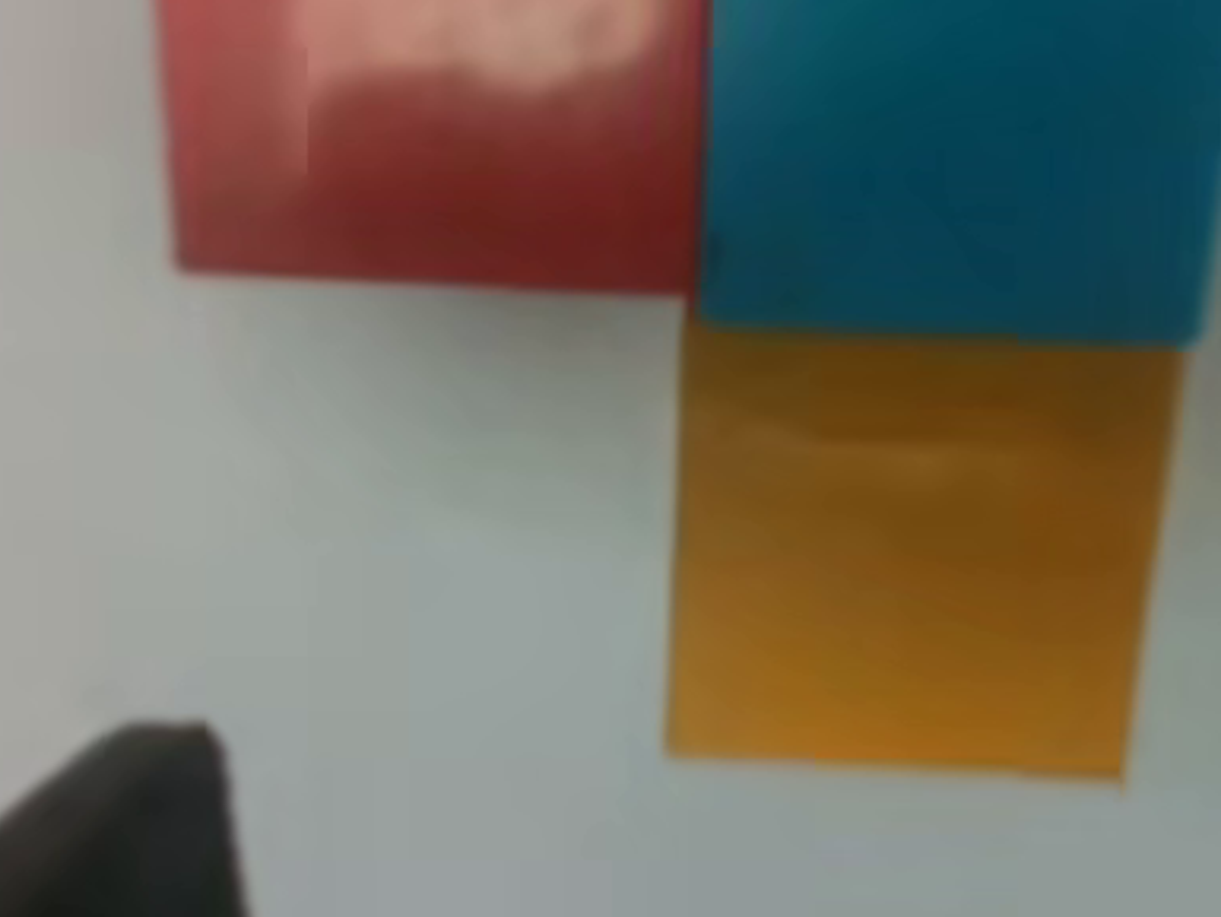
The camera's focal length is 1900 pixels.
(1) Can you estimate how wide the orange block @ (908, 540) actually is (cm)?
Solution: About 3.9cm.
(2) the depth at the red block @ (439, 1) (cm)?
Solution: Maybe 14.0cm.
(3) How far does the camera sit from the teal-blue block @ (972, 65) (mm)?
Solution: Approximately 139mm.
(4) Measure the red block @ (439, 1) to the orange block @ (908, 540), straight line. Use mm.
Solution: Looks like 57mm.
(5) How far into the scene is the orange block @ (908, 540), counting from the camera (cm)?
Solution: About 15.6cm from the camera.
